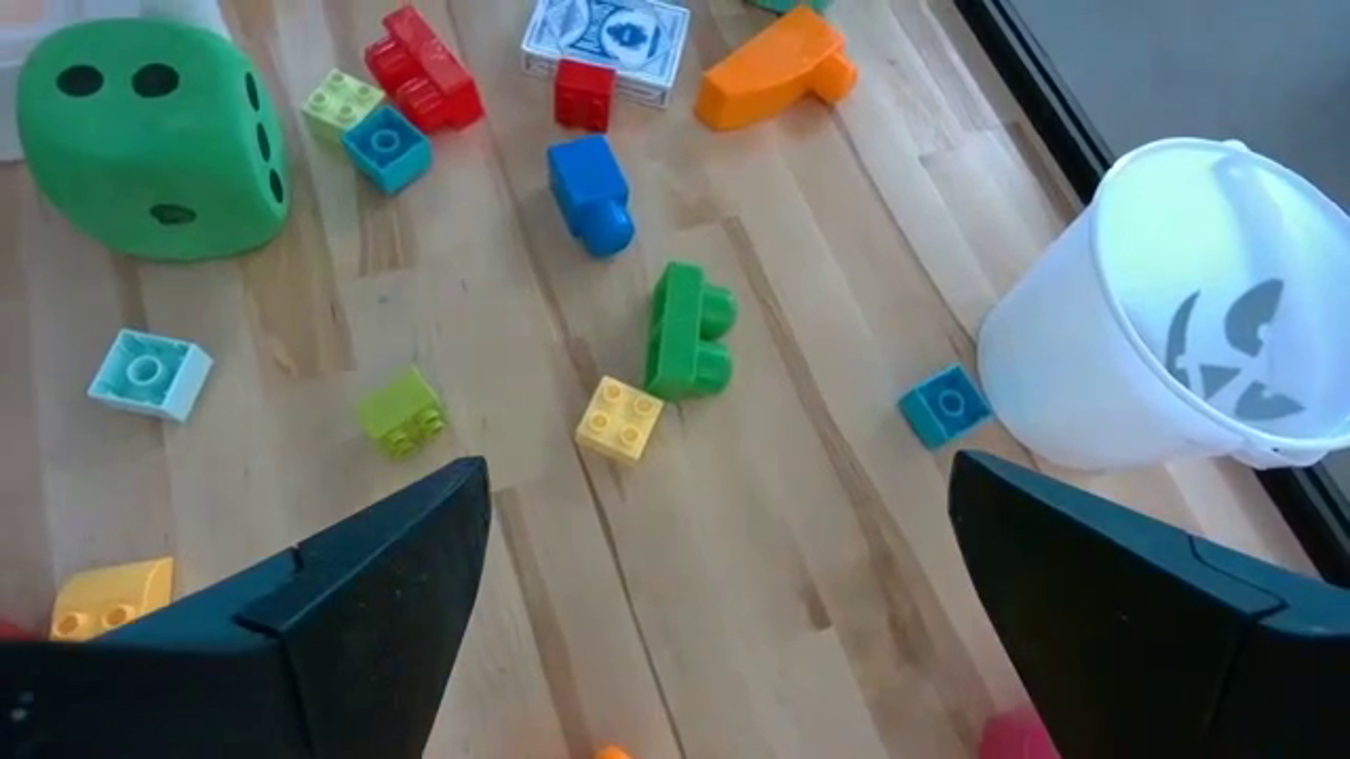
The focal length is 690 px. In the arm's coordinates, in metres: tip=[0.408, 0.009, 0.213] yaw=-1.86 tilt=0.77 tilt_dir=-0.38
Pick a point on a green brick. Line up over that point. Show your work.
Green brick: at (684, 329)
Going straight down, the gripper lands at: (653, 610)
Offset right in the image ≈ 0.010 m
Offset up in the image ≈ 0.126 m
Image right, in the arm's axes = (cos(yaw), sin(yaw)) = (cos(-1.86), sin(-1.86)) = (-0.285, -0.958)
Image up, in the arm's axes = (-sin(yaw), cos(yaw)) = (0.958, -0.285)
Move = offset right × image right + offset up × image up = 0.010 × (-0.285, -0.958) + 0.126 × (0.958, -0.285) = (0.118, -0.045) m
Target = tip + move = (0.408, 0.009) + (0.118, -0.045) = (0.526, -0.036) m
Length of the move = √(0.118² + (-0.045)²) = 0.126 m
Lined up before the move (within 0.02 m)? 0.126 ≥ 0.02, so no
